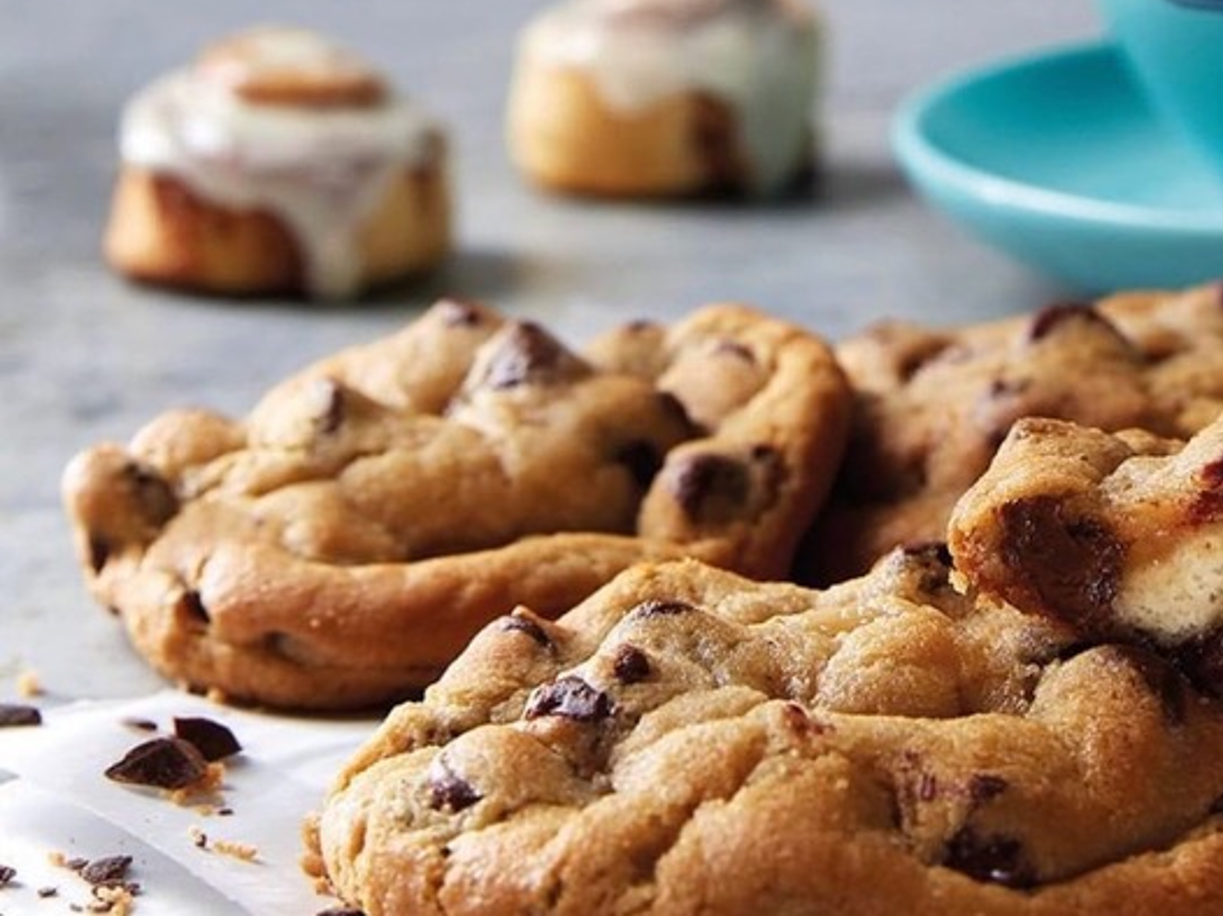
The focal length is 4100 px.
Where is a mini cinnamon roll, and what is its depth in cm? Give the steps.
Location: (277, 175)
Edges: (122, 173), (447, 177)
Size in the image = √((447 - 122)² + (177 - 173)²) = 325 px
True size ≈ 4.9 cm
Depth = focal length × true size / size in the image = 4100 × 4.9 / 325 = 61.8 cm
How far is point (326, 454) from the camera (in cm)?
46.1
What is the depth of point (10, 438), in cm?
54.6
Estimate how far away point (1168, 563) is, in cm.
40.0
